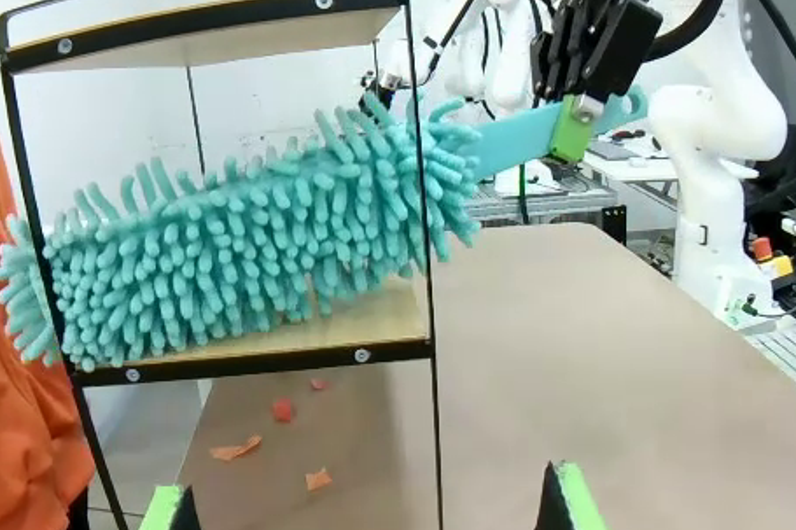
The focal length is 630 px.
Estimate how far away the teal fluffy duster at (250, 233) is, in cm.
34.7
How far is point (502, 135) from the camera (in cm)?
35.8
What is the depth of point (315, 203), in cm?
32.7
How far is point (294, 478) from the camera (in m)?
0.492
